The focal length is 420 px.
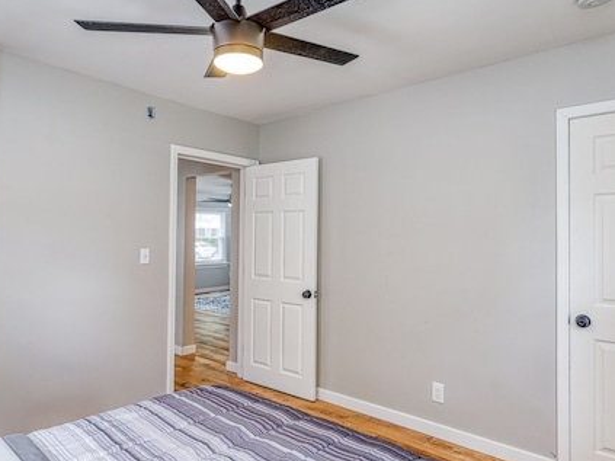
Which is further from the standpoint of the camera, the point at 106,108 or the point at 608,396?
the point at 106,108

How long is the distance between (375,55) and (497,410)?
7.65 ft

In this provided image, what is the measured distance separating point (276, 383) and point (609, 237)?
2.69 m

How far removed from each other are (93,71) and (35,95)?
0.40 m

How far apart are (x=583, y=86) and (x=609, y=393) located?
5.52 ft

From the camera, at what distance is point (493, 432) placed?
2.68 m

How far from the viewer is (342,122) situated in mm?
3468

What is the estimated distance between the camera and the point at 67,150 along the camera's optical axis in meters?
2.72

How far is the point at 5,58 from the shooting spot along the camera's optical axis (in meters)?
2.45

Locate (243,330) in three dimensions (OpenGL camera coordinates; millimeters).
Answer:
(-630, -975, -3984)

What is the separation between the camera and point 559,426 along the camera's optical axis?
2.43 meters

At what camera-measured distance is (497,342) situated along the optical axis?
2.67m

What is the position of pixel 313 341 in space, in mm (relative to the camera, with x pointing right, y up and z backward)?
(39, -927, -3471)

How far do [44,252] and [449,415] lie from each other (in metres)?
2.90

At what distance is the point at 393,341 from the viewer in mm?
3127

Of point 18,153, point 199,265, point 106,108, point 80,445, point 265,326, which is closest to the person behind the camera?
point 80,445

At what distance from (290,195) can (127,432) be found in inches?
94.8

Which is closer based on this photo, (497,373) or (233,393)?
(233,393)

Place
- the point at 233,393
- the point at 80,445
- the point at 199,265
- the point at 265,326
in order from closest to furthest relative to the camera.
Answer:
the point at 80,445
the point at 233,393
the point at 265,326
the point at 199,265

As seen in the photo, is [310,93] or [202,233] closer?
[310,93]

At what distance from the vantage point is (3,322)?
2.40 m

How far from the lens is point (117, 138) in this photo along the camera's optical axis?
118 inches

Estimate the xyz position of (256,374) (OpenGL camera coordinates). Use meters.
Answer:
(-0.49, -1.35, -3.84)
